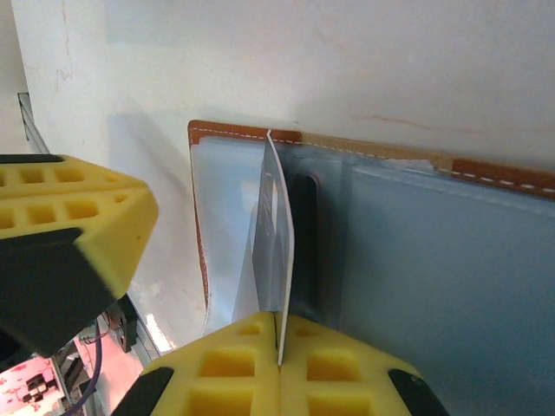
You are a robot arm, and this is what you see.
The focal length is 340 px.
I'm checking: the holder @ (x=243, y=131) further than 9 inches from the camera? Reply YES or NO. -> NO
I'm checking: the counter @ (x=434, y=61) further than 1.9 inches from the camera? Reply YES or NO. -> YES
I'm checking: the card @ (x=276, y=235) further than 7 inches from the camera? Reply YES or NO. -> NO
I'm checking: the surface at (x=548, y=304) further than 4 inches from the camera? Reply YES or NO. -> NO
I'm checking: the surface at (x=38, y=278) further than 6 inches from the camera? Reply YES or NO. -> NO
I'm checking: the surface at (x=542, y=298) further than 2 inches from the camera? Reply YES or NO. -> YES
